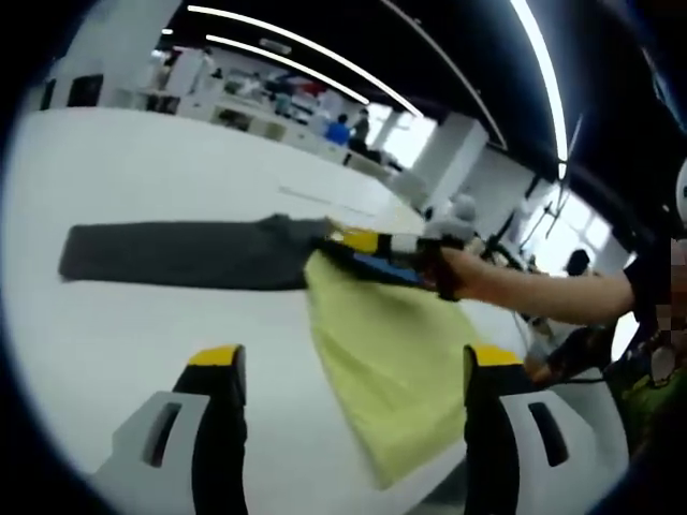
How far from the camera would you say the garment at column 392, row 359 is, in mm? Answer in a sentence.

The estimated depth of the garment at column 392, row 359 from the camera is 234 millimeters.

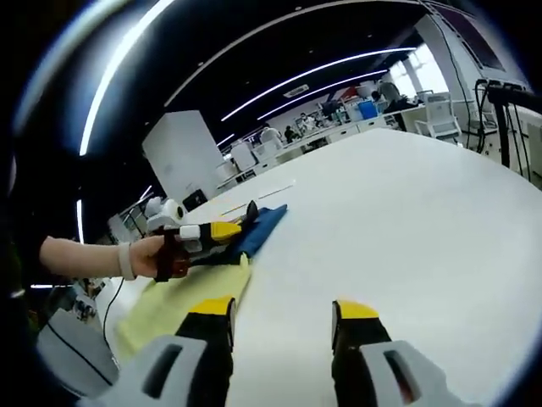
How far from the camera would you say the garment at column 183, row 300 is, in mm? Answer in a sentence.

The estimated depth of the garment at column 183, row 300 from the camera is 222 millimeters.

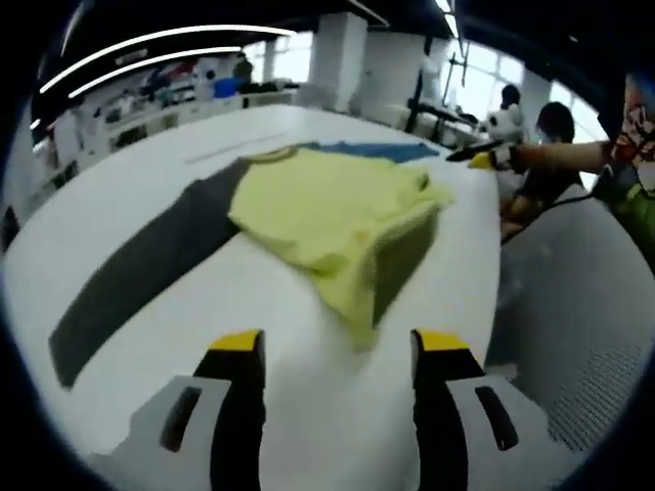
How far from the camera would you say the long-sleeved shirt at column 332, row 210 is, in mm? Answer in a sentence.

The estimated depth of the long-sleeved shirt at column 332, row 210 from the camera is 268 millimeters.

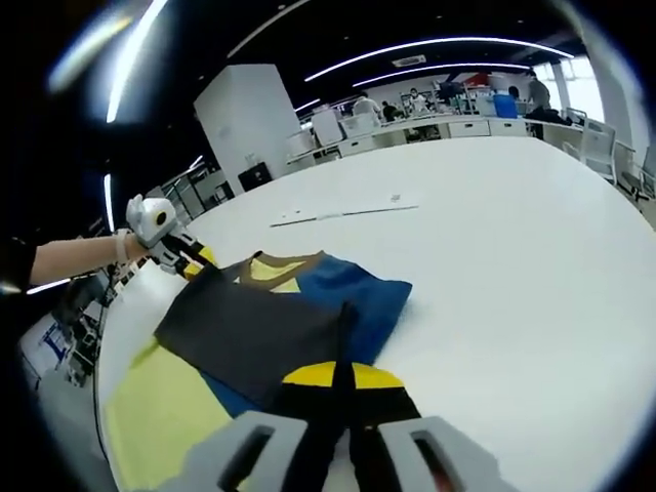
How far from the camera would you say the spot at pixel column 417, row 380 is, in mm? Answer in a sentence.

The estimated depth of the spot at pixel column 417, row 380 from the camera is 106 millimeters.

